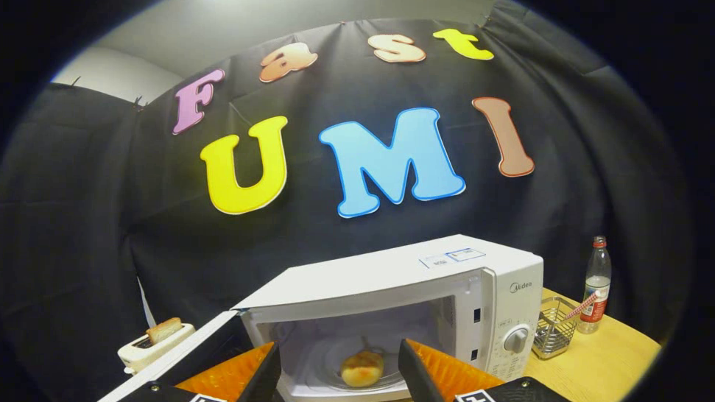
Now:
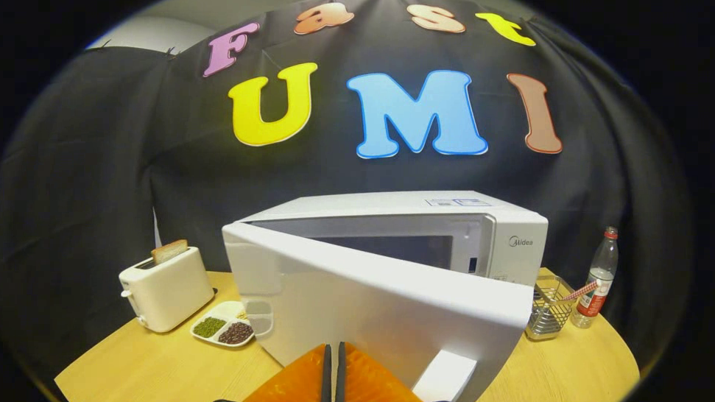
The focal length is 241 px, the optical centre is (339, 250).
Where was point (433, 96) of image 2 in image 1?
[405, 140]
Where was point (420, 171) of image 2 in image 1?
[402, 222]
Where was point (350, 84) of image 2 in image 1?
[323, 137]
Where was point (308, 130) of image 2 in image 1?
[286, 193]
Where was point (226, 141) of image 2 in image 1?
[204, 210]
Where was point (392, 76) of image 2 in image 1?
[363, 123]
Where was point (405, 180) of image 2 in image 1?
[389, 233]
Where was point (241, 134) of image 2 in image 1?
[218, 202]
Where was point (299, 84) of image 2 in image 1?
[271, 142]
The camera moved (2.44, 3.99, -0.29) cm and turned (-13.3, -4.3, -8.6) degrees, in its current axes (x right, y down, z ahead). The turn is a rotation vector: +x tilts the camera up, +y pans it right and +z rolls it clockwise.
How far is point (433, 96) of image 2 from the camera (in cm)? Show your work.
In image 1: (405, 140)
Lens distortion: too large to triangulate
Depth by eye ≈ 46.9 cm
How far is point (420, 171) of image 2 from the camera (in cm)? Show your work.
In image 1: (402, 222)
Lens distortion: too large to triangulate
Depth by eye ≈ 56.3 cm
